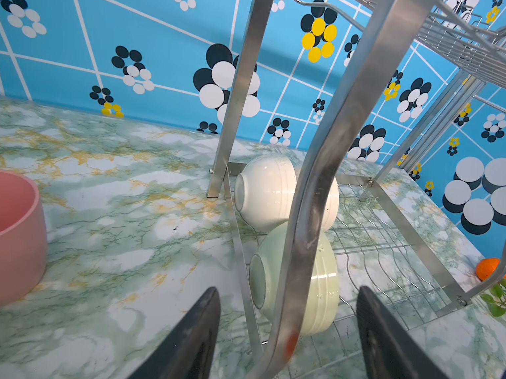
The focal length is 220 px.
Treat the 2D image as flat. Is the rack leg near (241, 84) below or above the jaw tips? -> above
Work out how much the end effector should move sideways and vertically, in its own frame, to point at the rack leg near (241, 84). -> left 55 millimeters / up 54 millimeters
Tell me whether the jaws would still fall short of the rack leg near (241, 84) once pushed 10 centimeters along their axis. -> yes
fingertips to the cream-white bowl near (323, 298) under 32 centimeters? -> yes
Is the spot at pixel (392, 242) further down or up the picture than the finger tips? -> up
